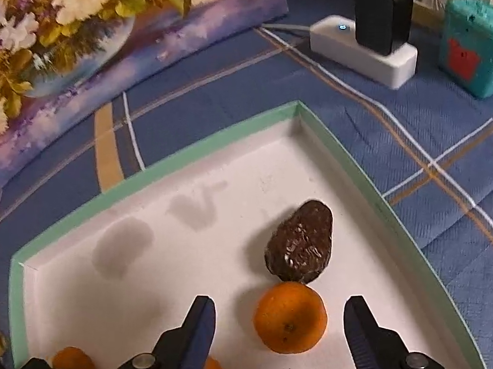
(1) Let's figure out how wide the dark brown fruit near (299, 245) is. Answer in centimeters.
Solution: 3.5 centimeters.
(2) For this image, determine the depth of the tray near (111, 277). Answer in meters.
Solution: 0.205 meters.
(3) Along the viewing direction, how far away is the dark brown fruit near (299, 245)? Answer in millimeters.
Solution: 164 millimeters.
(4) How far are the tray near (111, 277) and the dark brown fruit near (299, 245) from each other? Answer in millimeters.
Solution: 147 millimeters.
